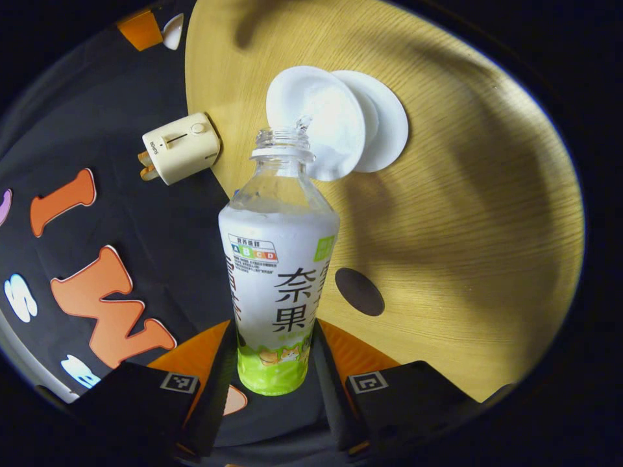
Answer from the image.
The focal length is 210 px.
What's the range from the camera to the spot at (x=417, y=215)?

The estimated depth of the spot at (x=417, y=215) from the camera is 161mm.

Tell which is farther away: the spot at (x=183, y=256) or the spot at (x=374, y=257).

From the camera's viewpoint, the farther of the spot at (x=183, y=256) and the spot at (x=374, y=257) is the spot at (x=183, y=256).

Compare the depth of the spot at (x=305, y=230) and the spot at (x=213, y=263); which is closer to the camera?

Of the spot at (x=305, y=230) and the spot at (x=213, y=263), the camera is closer to the spot at (x=305, y=230).

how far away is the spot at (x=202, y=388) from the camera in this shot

The spot at (x=202, y=388) is at a depth of 54mm.

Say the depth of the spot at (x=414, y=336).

From the viewpoint of this photo, the spot at (x=414, y=336) is 235mm away.

